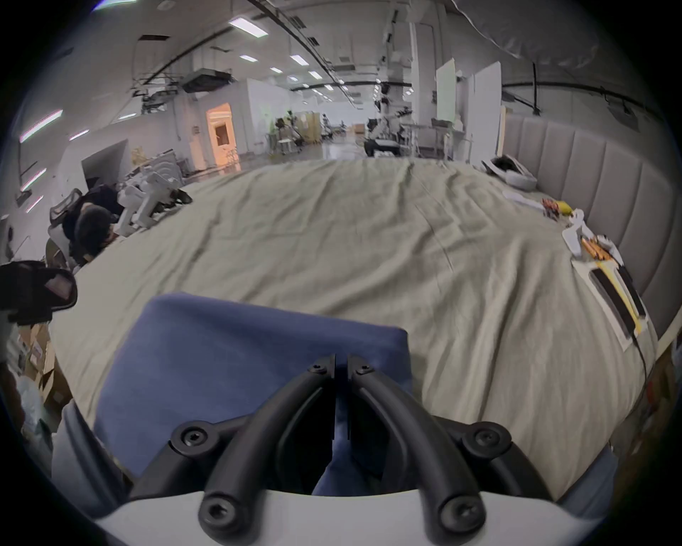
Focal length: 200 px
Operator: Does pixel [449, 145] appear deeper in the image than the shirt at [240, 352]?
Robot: yes
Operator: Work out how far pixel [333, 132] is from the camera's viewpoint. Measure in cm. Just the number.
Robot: 553.6
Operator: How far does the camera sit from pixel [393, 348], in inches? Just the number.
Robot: 4.6
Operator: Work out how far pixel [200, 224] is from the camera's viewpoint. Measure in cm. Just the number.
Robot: 37.9
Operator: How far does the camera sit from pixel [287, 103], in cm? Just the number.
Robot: 497.7
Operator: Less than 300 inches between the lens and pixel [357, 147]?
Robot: yes
